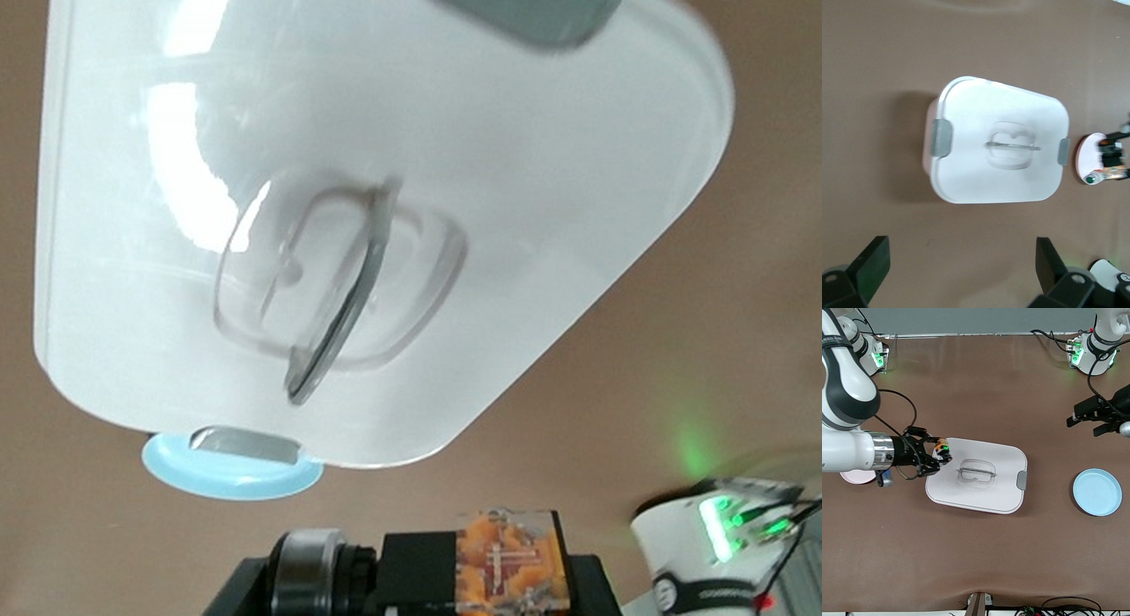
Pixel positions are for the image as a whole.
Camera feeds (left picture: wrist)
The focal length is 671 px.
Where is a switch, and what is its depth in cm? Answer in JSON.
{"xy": [503, 588], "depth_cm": 13.7}
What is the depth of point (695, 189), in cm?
26.9
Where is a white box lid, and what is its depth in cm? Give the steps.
Location: (340, 148)
Edge pixels: (38, 173), (679, 214)
Size in pixels = √((679 − 38)² + (214 − 173)²) = 642 px
True size ≈ 25.2 cm
Depth = focal length × true size ÷ size in pixels = 671 × 25.2 ÷ 642 = 26.3 cm
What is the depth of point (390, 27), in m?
0.208
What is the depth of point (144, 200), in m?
0.258
